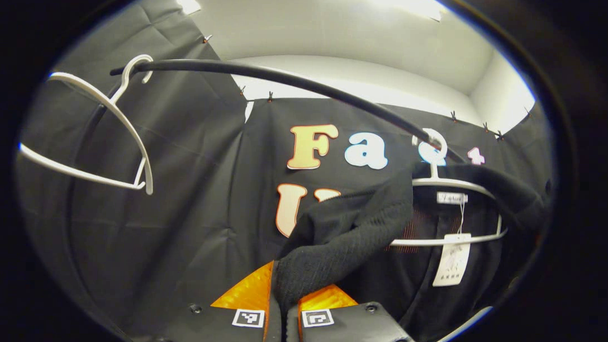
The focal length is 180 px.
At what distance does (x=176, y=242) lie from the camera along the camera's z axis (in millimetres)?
567

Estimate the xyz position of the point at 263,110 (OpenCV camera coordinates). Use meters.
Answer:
(-0.276, -0.487, 1.177)

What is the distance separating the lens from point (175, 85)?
0.503 m

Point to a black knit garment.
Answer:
[352, 233]

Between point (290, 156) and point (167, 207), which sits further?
point (290, 156)

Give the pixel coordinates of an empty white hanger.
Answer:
[112,127]

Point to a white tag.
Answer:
[451, 258]

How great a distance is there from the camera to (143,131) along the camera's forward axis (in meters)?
0.407

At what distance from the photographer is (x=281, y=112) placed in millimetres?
1153

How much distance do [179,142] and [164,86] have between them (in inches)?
11.08

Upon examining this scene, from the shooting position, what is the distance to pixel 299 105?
115.6 cm

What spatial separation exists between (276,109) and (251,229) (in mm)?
903

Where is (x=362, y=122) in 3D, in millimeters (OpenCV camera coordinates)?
(373, -345, 1038)

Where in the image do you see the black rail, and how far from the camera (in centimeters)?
(285,79), 19.5 centimeters

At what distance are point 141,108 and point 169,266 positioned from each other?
0.733m

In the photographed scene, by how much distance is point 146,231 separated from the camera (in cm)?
41.8

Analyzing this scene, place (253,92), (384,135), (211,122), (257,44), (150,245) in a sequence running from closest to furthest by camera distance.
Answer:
(150,245), (211,122), (384,135), (253,92), (257,44)

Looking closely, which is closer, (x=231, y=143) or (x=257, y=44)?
(x=231, y=143)

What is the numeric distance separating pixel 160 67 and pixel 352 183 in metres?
0.893

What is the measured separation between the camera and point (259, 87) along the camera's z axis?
129.0cm

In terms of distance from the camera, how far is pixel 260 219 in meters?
0.935
